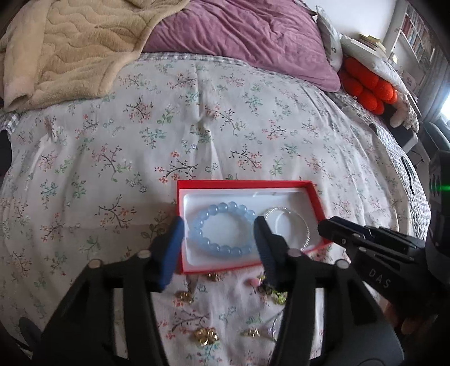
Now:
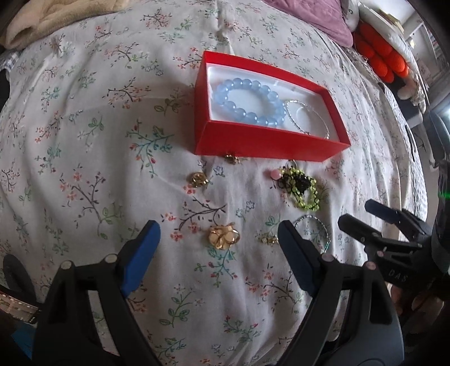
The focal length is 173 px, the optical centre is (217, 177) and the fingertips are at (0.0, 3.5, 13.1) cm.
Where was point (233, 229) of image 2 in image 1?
[216, 329]
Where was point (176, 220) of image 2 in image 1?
[169, 324]
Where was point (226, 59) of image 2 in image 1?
[201, 183]
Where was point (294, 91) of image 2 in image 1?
[275, 195]
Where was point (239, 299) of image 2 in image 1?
out of view
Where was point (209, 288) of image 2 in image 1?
out of view
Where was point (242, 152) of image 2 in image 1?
[223, 269]
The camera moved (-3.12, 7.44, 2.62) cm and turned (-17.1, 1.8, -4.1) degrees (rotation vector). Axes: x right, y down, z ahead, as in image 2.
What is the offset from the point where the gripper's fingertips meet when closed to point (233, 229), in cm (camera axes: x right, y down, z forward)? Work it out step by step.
In image 1: (216, 329)
Lens distortion: too large to triangulate
Depth ~ 15.7 cm
Right of the camera = (x - centre x) * depth / focal length = (233 - 217) * 15.7 / 173 = 1.5 cm
Down from the camera = (y - centre y) * depth / focal length = (229 - 177) * 15.7 / 173 = 4.7 cm
From the fingertips = (right, down, depth) - fingertips = (1.5, 4.7, 15.7) - (0.0, 3.5, 13.1) = (1.5, 1.2, 2.6) cm
Is that point where the fingertips would close? no
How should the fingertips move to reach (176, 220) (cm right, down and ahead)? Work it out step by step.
In image 1: (169, 324)
Lens distortion: too large to triangulate
Depth ~ 14.3 cm
Right of the camera ~ -3.6 cm
Down from the camera ~ 3.6 cm
From the fingertips = (right, down, depth) - fingertips = (-3.6, 3.6, 14.3) - (0.0, 3.5, 13.1) = (-3.6, 0.1, 1.2) cm
Is that point where the fingertips would close? maybe
